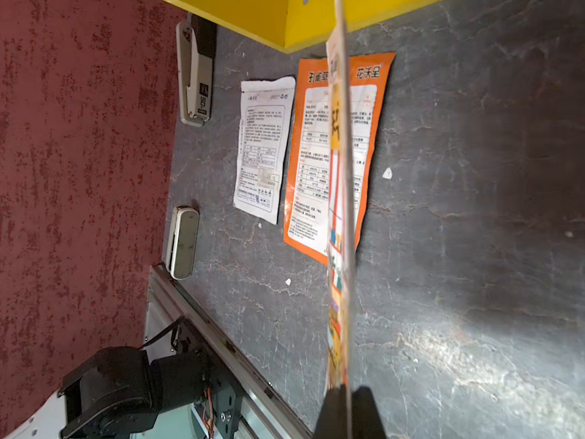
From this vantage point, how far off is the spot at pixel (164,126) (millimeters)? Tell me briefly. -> Maybe 709 millimeters.
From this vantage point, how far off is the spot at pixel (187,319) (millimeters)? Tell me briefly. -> Maybe 578 millimeters.
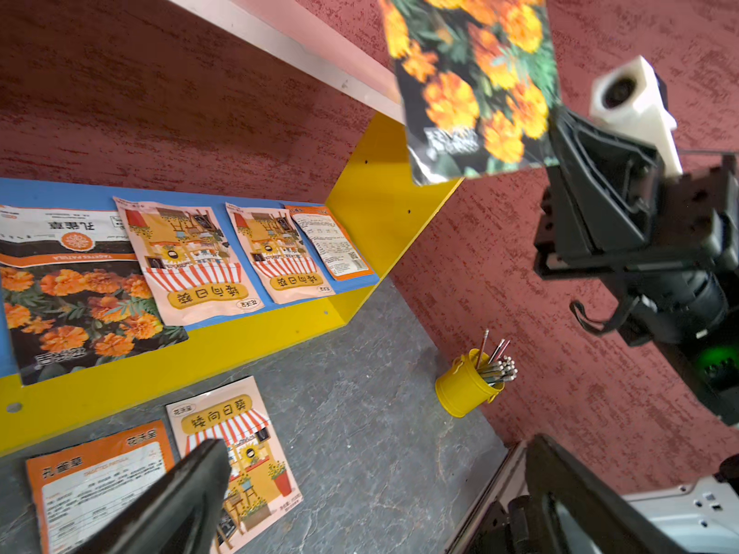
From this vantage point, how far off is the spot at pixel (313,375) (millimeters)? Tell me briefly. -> Maybe 541 millimeters.
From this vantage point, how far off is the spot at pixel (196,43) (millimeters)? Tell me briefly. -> Maybe 466 millimeters.
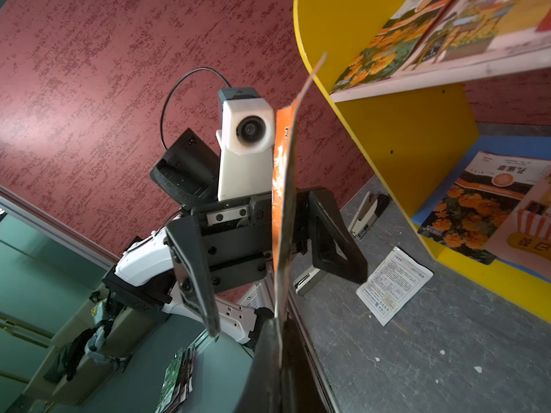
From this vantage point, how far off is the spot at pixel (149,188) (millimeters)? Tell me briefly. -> Maybe 692 millimeters.
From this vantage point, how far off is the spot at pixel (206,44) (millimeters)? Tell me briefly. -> Maybe 609 millimeters.
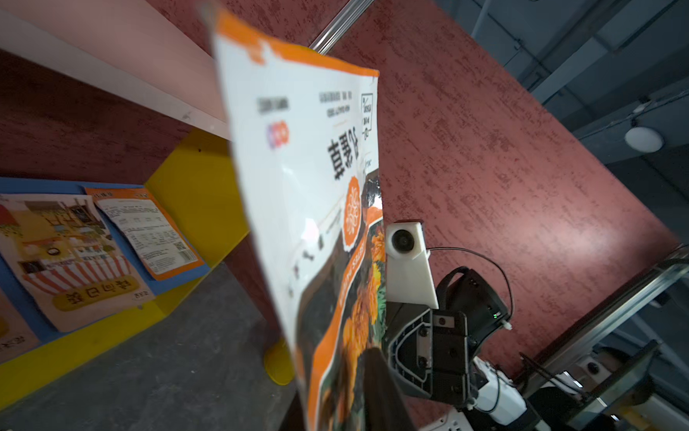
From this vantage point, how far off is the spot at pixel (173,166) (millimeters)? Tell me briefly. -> Maybe 494 millimeters.
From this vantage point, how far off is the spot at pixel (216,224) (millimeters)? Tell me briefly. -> Maybe 492 millimeters.
